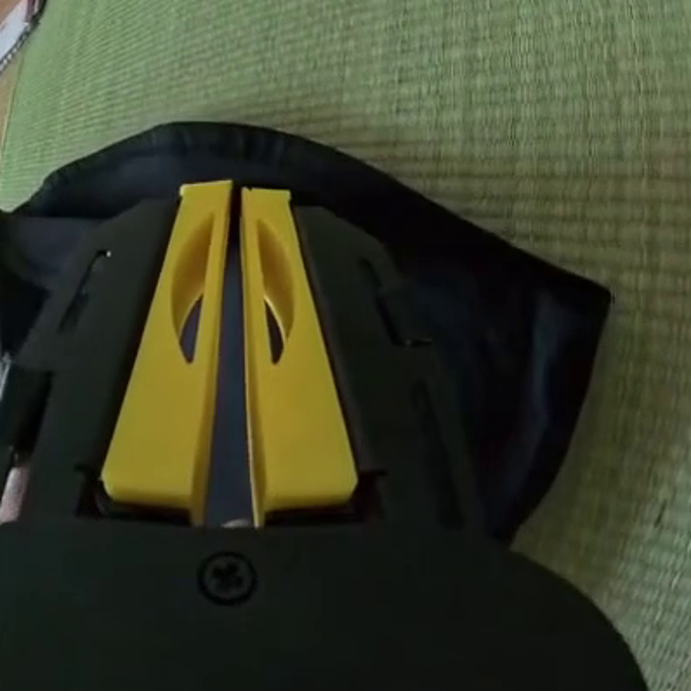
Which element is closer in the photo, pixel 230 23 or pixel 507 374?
pixel 507 374

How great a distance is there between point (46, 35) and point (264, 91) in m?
0.654

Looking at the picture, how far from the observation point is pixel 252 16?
317mm

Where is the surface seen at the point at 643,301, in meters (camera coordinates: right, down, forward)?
(0.128, -0.011, 0.194)

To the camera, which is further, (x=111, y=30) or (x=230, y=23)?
(x=111, y=30)

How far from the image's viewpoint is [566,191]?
0.208 meters

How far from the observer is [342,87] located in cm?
27.5

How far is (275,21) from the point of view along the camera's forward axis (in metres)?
0.303

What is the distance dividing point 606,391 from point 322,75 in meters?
0.247

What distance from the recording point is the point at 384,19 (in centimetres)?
25.1

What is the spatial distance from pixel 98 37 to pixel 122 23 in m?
0.075

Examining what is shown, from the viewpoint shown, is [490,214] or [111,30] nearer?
[490,214]

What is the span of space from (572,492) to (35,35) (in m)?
1.030

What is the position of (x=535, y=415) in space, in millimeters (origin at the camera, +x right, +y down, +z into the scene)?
(79, 32, 201)

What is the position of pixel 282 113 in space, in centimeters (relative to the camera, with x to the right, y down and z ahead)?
(-4.1, -15.9, 30.8)

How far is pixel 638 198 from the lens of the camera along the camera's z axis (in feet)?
0.622

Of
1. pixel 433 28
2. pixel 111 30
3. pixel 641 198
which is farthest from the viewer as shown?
pixel 111 30

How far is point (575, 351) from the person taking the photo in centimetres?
18.7

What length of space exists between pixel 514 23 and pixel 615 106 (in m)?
0.070

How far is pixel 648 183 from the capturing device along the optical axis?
0.610ft

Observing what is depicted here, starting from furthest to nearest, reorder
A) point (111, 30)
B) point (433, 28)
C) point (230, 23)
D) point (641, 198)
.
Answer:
point (111, 30), point (230, 23), point (433, 28), point (641, 198)

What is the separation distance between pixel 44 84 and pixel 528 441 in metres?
0.830

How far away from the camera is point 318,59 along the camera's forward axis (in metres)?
0.284
